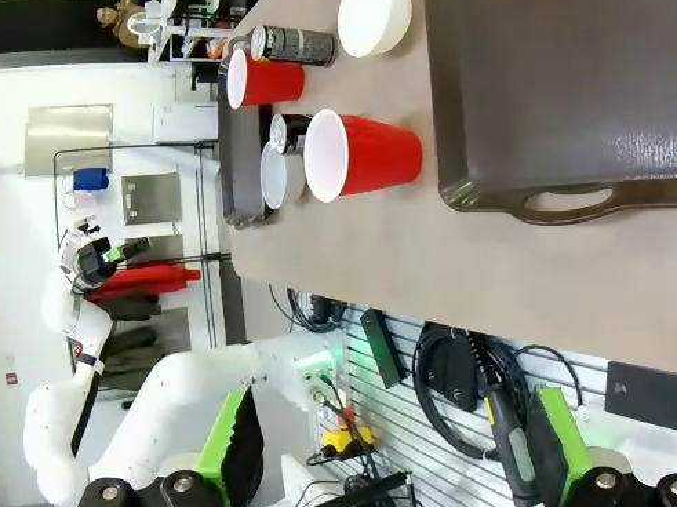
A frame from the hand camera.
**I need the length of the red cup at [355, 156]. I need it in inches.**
Approximately 5.1 inches.

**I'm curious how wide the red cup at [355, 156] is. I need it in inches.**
Approximately 3.1 inches.

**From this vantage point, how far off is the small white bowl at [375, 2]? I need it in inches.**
Approximately 21.2 inches.

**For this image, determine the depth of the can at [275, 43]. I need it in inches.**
Approximately 24.5 inches.

